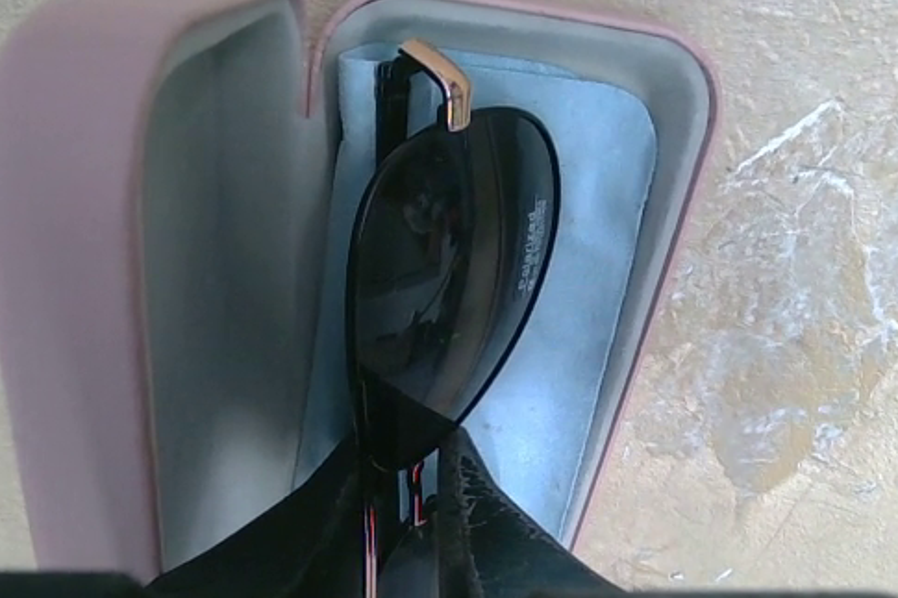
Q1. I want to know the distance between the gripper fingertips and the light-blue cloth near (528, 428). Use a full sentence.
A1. Right now, the light-blue cloth is 0.034 m from the gripper tips.

